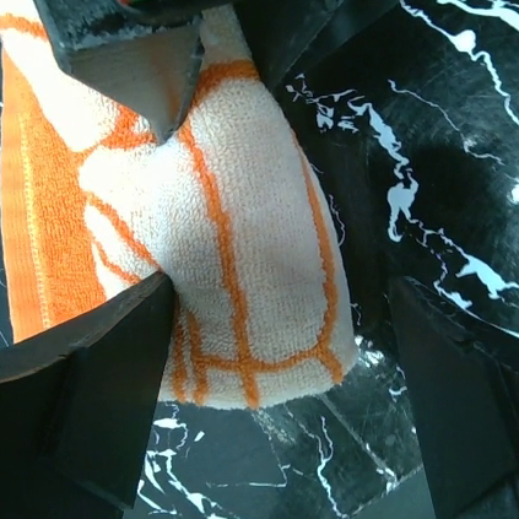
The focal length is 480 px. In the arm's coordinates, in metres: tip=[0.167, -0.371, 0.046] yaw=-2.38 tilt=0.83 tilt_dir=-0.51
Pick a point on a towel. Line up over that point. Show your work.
Towel: at (219, 206)
Where the gripper would land: (284, 291)
Error right in the picture ≈ -0.008 m
Error up in the picture ≈ 0.027 m
Picture right, in the arm's axes = (cos(yaw), sin(yaw)) = (cos(-2.38), sin(-2.38)) = (-0.724, -0.690)
Picture up, in the arm's axes = (-sin(yaw), cos(yaw)) = (0.690, -0.724)
Move = error right × picture right + error up × picture up = -0.008 × (-0.724, -0.690) + 0.027 × (0.690, -0.724) = (0.024, -0.014) m
Goal = tip + move = (0.167, -0.371) + (0.024, -0.014) = (0.191, -0.385) m
Length of the move = √(0.024² + (-0.014)²) = 0.028 m
Lined up before the move (within 0.02 m)? 0.028 ≥ 0.02, so no
